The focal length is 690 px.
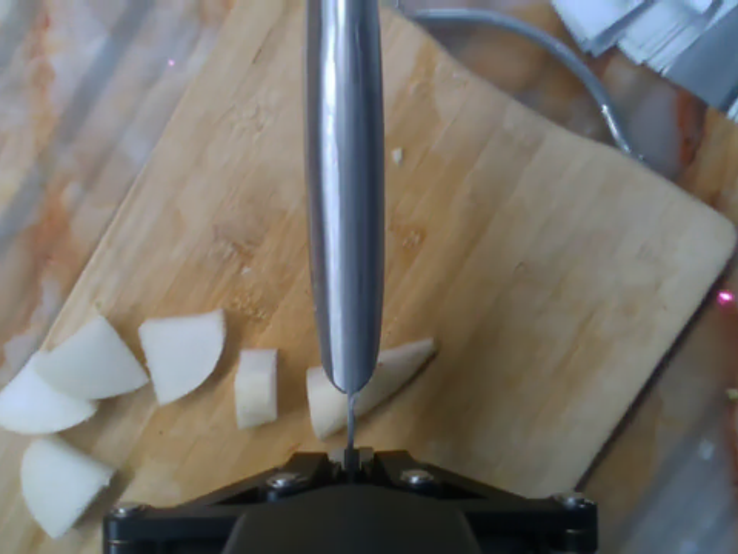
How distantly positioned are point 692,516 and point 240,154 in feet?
0.898

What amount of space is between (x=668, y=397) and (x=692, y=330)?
0.034 m

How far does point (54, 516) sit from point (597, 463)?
245mm

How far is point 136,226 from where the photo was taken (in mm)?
294

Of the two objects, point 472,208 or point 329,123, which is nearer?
point 329,123

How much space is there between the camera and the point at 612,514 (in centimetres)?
33.9

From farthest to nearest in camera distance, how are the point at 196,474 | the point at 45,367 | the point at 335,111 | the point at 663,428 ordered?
the point at 663,428
the point at 196,474
the point at 45,367
the point at 335,111

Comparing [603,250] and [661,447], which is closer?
[603,250]

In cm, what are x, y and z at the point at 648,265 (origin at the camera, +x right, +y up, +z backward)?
(12.2, 0.5, -30.5)

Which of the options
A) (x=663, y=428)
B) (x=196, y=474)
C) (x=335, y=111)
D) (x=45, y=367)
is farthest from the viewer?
(x=663, y=428)

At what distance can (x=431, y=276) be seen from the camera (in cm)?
30.1

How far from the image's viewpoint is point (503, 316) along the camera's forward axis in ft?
1.002

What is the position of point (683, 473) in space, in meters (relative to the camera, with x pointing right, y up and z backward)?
(0.151, -0.094, -0.337)

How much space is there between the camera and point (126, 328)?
0.979 feet

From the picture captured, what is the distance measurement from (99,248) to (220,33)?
0.104 metres

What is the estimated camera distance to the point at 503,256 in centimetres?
30.2

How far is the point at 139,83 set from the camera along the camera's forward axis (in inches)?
11.76

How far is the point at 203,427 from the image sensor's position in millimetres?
306

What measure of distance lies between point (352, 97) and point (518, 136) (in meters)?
0.168

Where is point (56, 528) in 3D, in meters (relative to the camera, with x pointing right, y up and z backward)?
(-0.132, -0.106, -0.295)

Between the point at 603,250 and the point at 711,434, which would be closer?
the point at 603,250

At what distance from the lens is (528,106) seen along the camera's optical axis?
1.004 feet

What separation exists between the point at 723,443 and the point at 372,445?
0.555 feet
